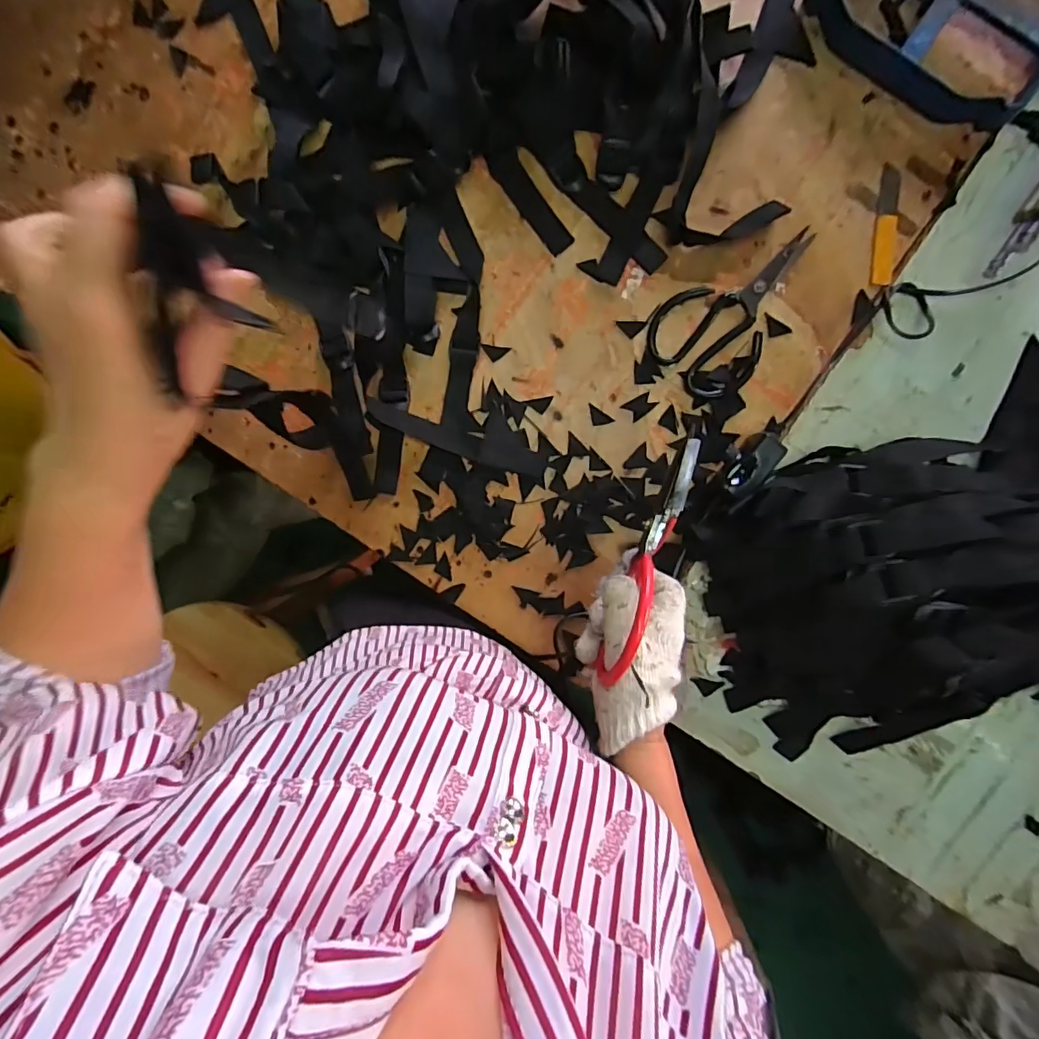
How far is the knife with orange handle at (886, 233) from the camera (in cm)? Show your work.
Edges: (892, 166), (881, 288)
True size ≈ 11.8 cm
Apparent size = √((892 - 881)² + (288 - 166)²) = 122 px
Focal length ≈ 510 px
Depth = focal length · true size / apparent size = 510 · 11.8 / 122 = 49.3 cm
